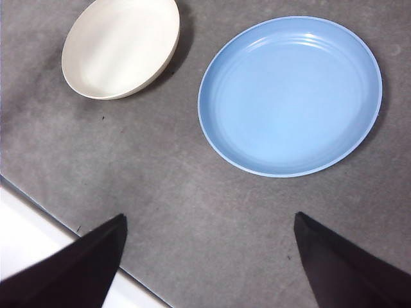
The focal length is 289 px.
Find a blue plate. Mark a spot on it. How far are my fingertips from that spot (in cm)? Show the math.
Where the fingertips would meet: at (213, 222), depth ≈ 12.3 cm
Blue plate: at (291, 96), depth ≈ 34.5 cm
Forward = object depth − fingertip depth = 34.5 − 12.3 = 22.2 cm
Right of the fingertips ≈ 9.5 cm
Down from the fingertips ≈ -9.8 cm
Straight-line distance = √(forward² + right² + down²) = √(22.2² + 9.5² + (-9.8)²) = 26.1 cm
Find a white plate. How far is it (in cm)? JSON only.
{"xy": [121, 48], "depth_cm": 45.2}
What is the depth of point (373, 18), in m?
0.349
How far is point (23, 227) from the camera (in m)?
0.406
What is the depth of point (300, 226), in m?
0.115
